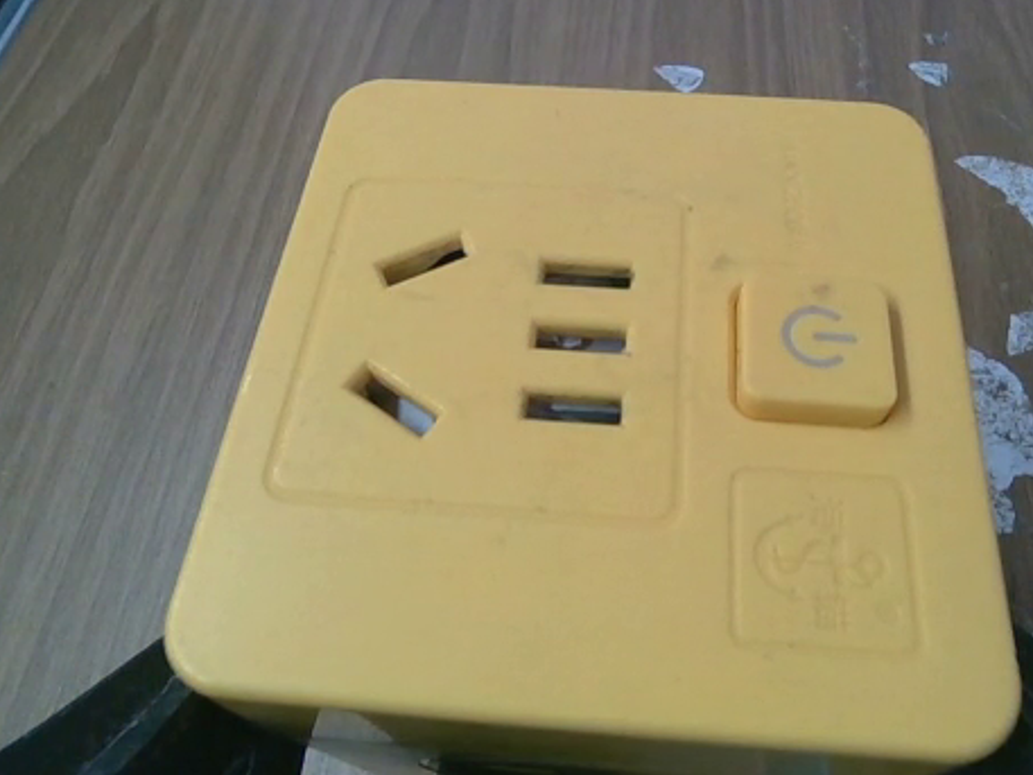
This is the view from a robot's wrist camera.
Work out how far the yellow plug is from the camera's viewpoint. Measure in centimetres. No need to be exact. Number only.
7

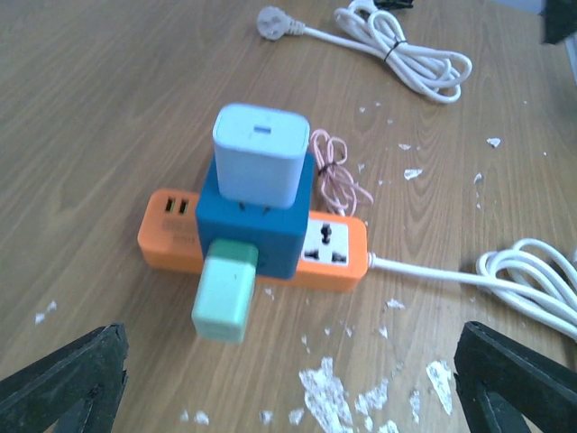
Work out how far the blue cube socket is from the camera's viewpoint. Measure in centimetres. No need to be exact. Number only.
18

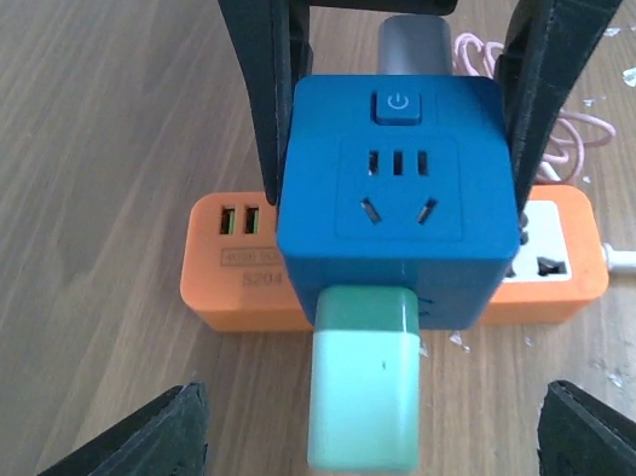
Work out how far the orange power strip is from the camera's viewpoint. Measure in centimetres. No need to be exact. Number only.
17

